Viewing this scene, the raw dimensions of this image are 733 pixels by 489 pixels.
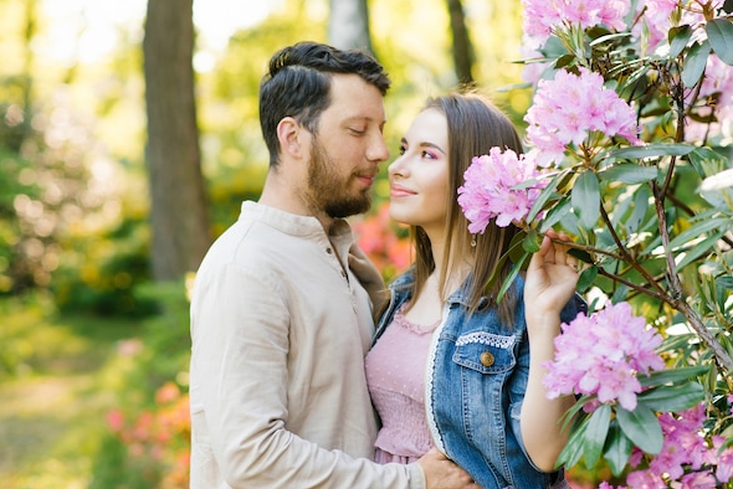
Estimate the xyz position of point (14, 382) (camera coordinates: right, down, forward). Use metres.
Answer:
(-4.19, 1.65, 9.99)

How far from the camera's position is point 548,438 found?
195 cm

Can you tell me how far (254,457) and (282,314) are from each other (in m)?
0.37

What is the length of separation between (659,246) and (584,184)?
0.67m

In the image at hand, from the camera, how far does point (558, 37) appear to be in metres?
1.99

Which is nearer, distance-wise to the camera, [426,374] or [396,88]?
[426,374]

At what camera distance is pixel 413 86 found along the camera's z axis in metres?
11.9

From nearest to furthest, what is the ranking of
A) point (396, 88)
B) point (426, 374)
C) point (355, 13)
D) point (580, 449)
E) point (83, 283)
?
point (580, 449)
point (426, 374)
point (355, 13)
point (396, 88)
point (83, 283)

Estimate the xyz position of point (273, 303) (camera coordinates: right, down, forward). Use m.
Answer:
(-0.24, 0.15, 2.18)

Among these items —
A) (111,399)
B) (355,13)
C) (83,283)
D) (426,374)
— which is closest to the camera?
(426,374)

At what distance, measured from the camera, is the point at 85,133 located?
53.6 feet

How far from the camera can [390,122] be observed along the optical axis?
10298mm

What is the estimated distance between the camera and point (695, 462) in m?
1.69

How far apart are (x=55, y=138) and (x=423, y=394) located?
14.9 metres

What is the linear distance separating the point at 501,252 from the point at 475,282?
0.13 m

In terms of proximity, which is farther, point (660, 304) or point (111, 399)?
point (111, 399)

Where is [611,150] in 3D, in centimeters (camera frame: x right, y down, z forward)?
(50, -19, 170)

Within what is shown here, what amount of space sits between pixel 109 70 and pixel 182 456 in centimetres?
1748

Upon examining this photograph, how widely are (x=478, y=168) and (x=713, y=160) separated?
1.54 feet

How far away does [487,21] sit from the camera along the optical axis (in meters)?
17.1

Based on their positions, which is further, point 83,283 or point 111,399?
point 83,283

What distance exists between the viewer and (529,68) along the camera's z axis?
2.55 metres

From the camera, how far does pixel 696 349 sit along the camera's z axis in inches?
82.3
